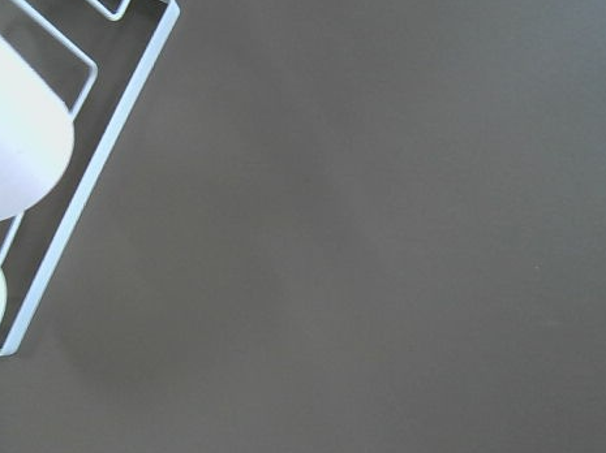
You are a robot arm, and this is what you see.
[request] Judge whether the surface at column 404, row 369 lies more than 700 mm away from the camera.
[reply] no
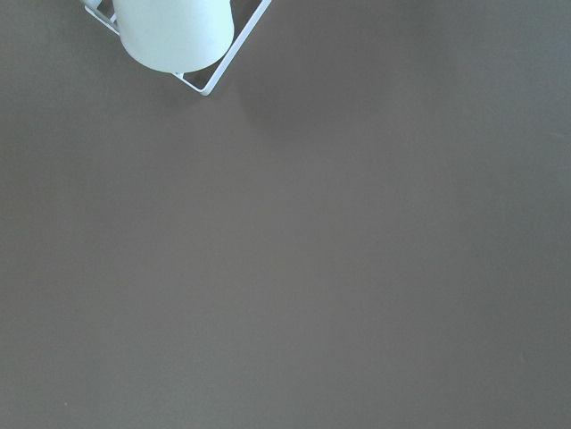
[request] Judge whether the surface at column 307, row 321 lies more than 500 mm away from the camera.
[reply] no
